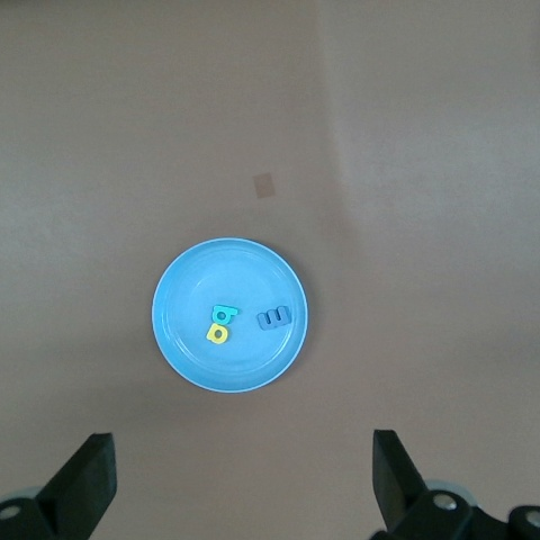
The straight-line distance between the gripper tips and the blue plate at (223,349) is four hundred fourteen millimetres.
